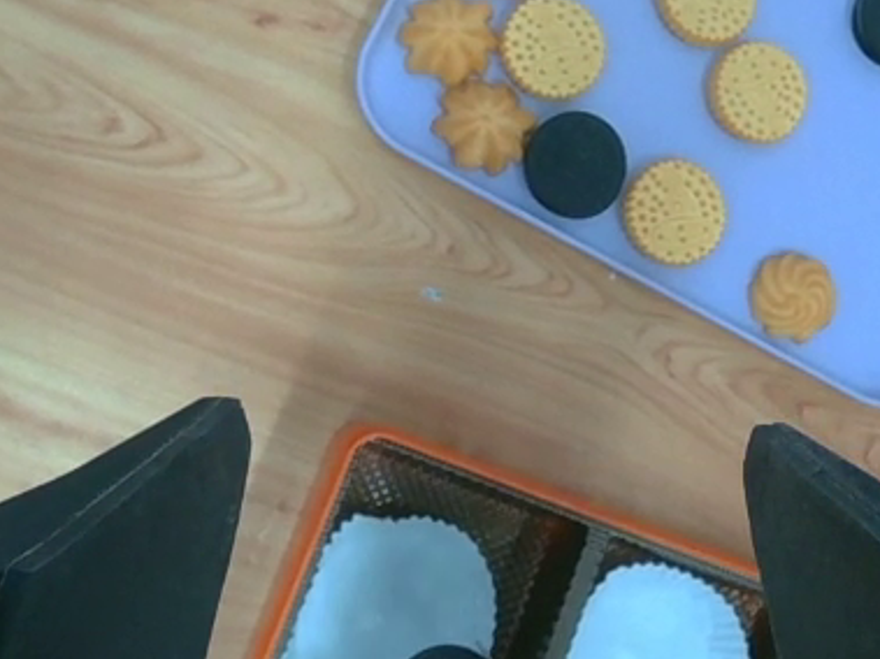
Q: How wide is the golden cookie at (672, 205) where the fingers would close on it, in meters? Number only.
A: 0.05
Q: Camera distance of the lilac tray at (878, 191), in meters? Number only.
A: 0.49
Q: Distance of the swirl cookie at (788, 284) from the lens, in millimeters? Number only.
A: 465
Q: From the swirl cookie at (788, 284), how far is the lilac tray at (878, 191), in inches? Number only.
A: 3
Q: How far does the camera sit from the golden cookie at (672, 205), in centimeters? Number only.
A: 45
